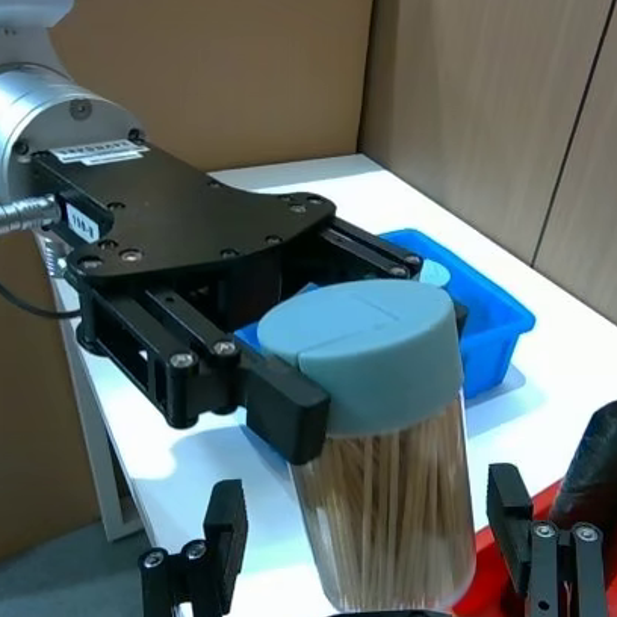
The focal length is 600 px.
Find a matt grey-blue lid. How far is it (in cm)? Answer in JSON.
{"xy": [363, 350], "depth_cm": 12.8}
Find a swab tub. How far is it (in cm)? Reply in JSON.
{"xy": [384, 499], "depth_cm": 14.1}
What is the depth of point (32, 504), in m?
0.971
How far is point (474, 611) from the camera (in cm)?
34.9
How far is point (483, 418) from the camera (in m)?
0.497
